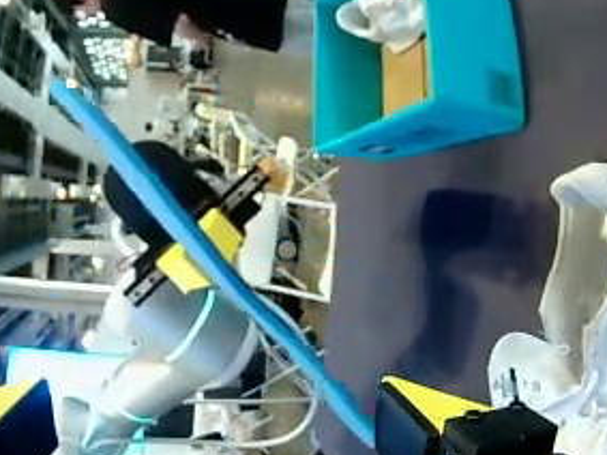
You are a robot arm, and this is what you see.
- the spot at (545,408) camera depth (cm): 30.0
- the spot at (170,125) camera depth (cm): 673.7
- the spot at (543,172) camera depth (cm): 45.7
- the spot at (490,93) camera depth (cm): 45.9
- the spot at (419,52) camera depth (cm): 68.9
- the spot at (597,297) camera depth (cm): 34.8
